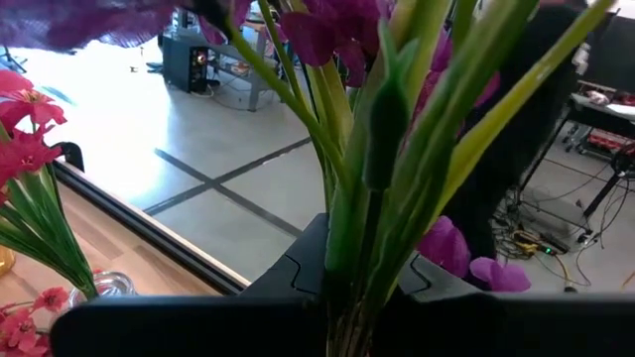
Measured from the camera, the spot at (178, 133) is 269 cm away.
Measured from the camera, the spot at (603, 207) is 282 cm away.
Measured from the camera, the spot at (144, 182) is 202 cm away.
Measured from the camera, the spot at (185, 136) is 267 cm away.
Measured from the camera, the spot at (544, 231) is 254 cm away.
Measured from the camera, the spot at (397, 125) is 6 cm away.
The distance from the spot at (161, 108) to the spot at (397, 125) is 336 cm.
